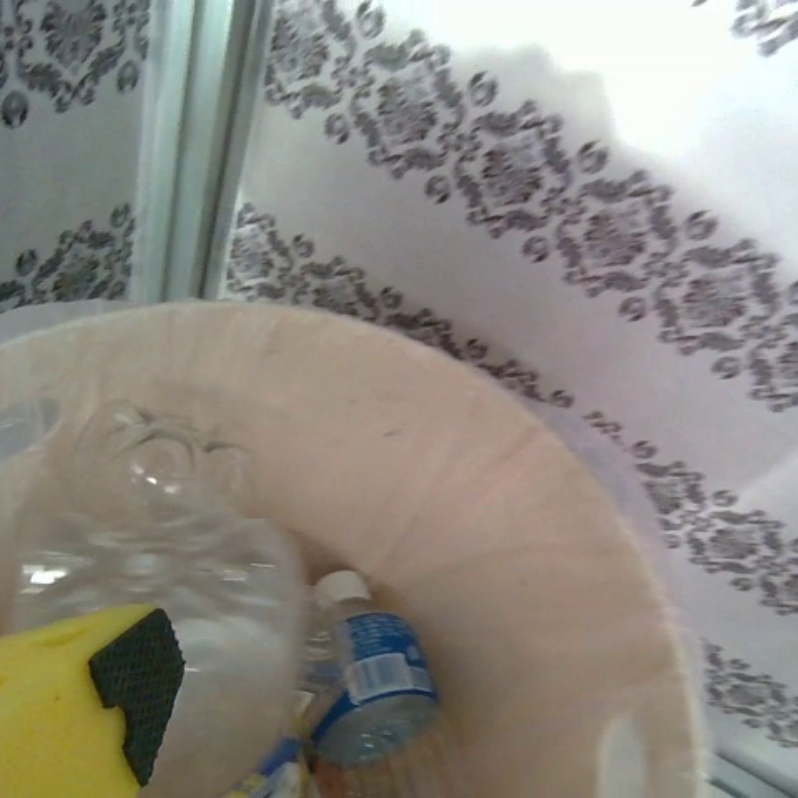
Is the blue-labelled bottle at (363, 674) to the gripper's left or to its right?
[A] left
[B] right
A
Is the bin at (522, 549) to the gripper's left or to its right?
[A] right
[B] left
A
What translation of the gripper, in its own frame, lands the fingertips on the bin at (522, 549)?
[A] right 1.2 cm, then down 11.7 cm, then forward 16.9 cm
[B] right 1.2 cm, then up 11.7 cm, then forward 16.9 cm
A
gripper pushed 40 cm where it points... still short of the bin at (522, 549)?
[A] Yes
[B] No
B
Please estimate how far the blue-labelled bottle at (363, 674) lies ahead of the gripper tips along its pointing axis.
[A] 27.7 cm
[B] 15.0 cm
B
